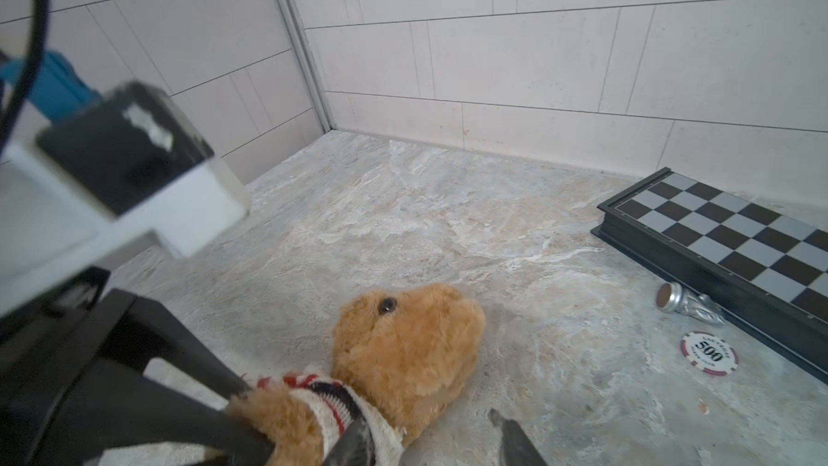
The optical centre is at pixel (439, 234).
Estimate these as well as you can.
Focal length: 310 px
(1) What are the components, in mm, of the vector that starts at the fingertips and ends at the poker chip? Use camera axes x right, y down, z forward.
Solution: 255, 25, 185
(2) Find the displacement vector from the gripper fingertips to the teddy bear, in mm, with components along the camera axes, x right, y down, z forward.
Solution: -12, -2, 118
